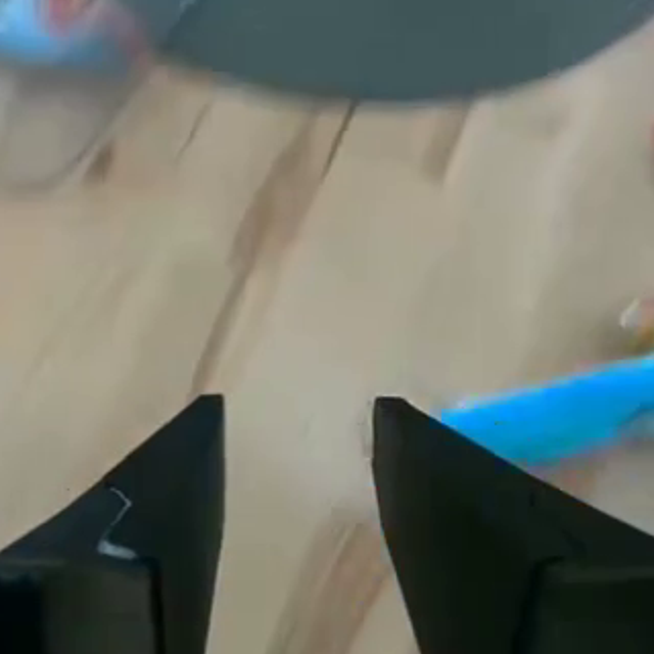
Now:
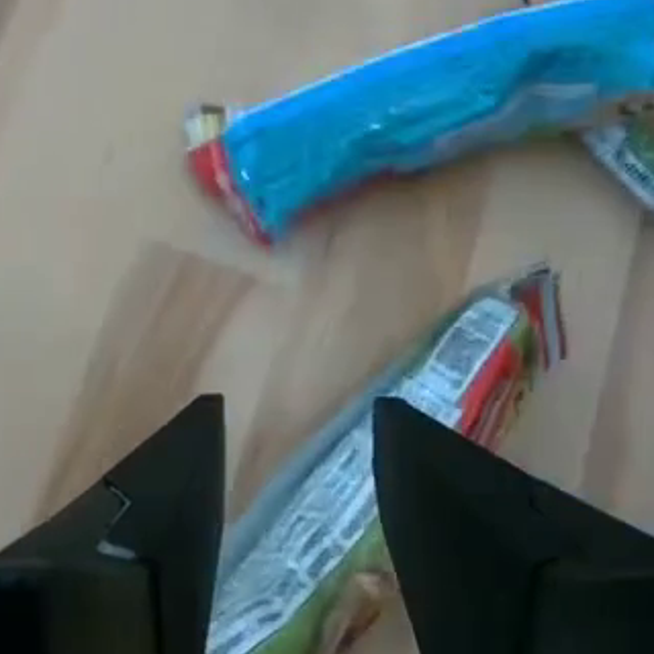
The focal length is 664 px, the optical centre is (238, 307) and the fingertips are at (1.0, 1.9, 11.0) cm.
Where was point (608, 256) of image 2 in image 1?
out of view
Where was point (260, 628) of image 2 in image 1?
out of view
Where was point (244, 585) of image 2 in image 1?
out of view
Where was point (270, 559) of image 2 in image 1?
out of view
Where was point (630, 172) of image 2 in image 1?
out of view
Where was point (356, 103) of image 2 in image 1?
[524, 421]
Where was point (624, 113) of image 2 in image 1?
out of view
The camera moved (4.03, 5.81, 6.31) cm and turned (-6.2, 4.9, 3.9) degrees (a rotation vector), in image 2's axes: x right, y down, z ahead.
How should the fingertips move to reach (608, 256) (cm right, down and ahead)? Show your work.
Same point in image 1: out of view, so can't triangulate
Depth ≈ 18.3 cm
Right of the camera = (x - centre x) · depth / focal length = (608 - 238) · 18.3 / 664 = 10.2 cm
Down from the camera = (y - centre y) · depth / focal length = (256 - 307) · 18.3 / 664 = -1.4 cm
From the fingertips = (right, down, depth) - fingertips = (10.2, -1.4, 18.3) - (1.0, 1.9, 11.0) = (9.2, -3.3, 7.3) cm
Would closing now pinch that exact spot? no
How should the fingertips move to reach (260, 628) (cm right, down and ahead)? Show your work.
Same point in image 1: out of view, so can't triangulate
Depth ≈ 14.1 cm
Right of the camera = (x - centre x) · depth / focal length = (260 - 238) · 14.1 / 664 = 0.5 cm
Down from the camera = (y - centre y) · depth / focal length = (628 - 307) · 14.1 / 664 = 6.8 cm
From the fingertips = (right, down, depth) - fingertips = (0.5, 6.8, 14.1) - (1.0, 1.9, 11.0) = (-0.5, 4.9, 3.1) cm
Would closing now pinch that exact spot? no
